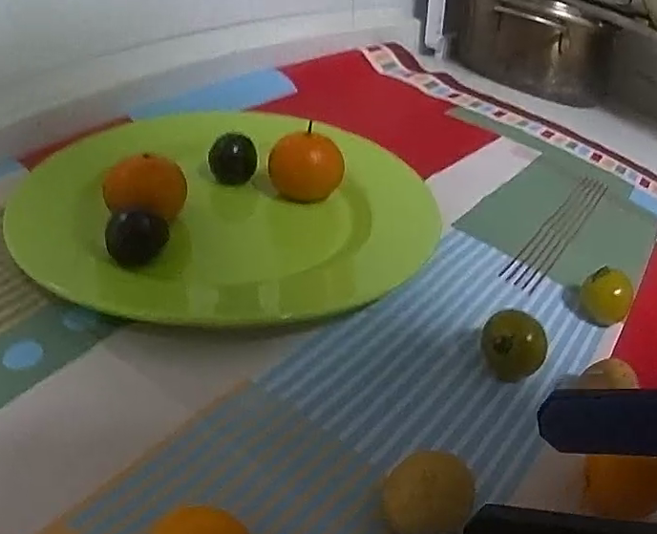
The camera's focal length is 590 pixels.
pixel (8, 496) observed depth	15.6 centimeters
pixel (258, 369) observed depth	21.8 centimeters
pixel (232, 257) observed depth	27.0 centimeters
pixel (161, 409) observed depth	19.6 centimeters
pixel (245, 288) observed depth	24.4 centimeters
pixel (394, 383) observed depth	22.2 centimeters
